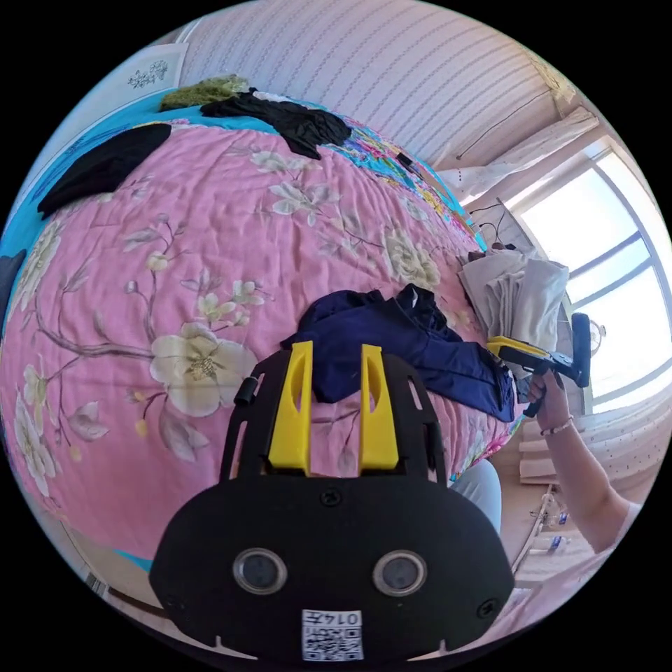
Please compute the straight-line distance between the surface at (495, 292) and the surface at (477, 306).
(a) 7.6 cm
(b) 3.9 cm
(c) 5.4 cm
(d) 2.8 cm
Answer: a
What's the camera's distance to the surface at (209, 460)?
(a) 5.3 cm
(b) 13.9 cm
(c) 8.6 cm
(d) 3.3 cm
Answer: b
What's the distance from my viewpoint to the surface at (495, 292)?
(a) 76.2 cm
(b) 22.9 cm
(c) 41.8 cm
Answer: c
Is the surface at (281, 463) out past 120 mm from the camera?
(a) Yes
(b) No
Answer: b
